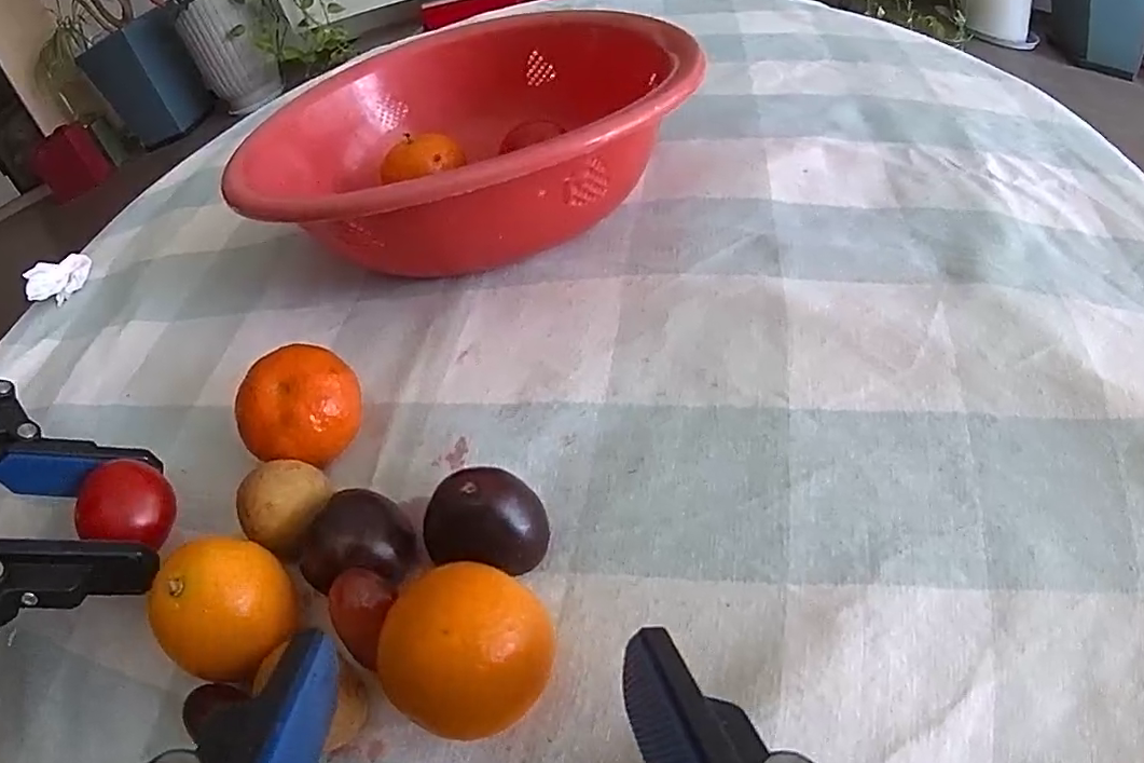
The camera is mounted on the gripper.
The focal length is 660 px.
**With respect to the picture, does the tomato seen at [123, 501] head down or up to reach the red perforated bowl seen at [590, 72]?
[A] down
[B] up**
[B] up

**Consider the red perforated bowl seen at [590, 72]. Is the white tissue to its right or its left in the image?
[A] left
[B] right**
[A] left

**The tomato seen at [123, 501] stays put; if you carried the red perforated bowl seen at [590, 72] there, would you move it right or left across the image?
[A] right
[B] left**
[B] left

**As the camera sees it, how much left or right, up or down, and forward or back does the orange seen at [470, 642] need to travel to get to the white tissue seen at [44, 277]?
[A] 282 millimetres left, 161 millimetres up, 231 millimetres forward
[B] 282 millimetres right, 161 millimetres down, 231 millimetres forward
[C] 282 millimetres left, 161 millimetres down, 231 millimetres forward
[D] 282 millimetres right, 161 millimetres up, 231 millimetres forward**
[A] 282 millimetres left, 161 millimetres up, 231 millimetres forward

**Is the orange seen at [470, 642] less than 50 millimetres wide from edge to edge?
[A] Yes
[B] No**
[A] Yes

